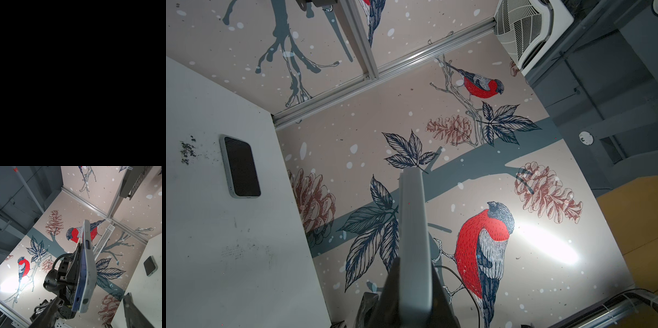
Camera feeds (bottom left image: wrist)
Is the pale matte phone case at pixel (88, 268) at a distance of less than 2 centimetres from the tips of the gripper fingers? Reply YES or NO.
NO
